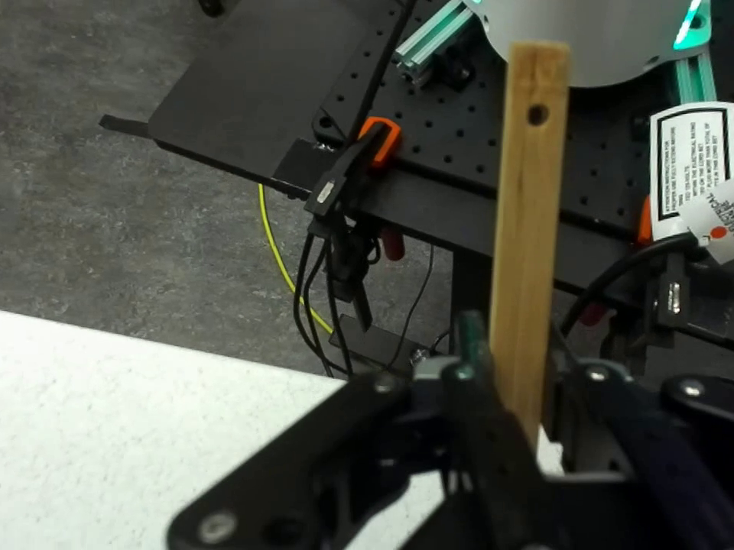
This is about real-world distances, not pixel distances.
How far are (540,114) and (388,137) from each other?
29.5 cm

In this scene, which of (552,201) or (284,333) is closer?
(552,201)

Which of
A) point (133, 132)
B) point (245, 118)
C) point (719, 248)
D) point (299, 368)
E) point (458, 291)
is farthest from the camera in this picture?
point (133, 132)

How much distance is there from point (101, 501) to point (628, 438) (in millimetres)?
307

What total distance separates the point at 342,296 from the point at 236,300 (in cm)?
87.9

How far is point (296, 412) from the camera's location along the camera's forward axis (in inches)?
12.66

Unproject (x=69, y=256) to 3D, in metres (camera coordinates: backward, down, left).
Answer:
(-1.391, -0.045, 0.714)

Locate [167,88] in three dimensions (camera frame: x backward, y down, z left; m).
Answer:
(-1.562, -0.508, 0.544)

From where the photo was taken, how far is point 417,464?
12.3 centimetres

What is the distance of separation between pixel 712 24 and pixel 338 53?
0.296m

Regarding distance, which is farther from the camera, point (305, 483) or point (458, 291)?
point (458, 291)

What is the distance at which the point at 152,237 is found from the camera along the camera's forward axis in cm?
138.5

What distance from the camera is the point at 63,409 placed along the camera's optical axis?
1.118 feet

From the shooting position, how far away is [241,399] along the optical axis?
32.9 centimetres

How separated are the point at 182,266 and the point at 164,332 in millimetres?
162

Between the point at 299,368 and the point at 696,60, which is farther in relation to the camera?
the point at 299,368

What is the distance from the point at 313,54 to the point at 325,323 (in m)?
0.803

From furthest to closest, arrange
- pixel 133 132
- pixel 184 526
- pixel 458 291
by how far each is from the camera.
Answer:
pixel 133 132
pixel 458 291
pixel 184 526

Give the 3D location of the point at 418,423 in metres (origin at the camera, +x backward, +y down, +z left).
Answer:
(-0.118, 0.032, -0.011)

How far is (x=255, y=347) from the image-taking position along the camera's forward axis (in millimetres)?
1252

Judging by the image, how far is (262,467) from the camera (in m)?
0.097

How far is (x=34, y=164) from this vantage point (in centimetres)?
150.3

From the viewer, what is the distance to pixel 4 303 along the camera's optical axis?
53.77 inches
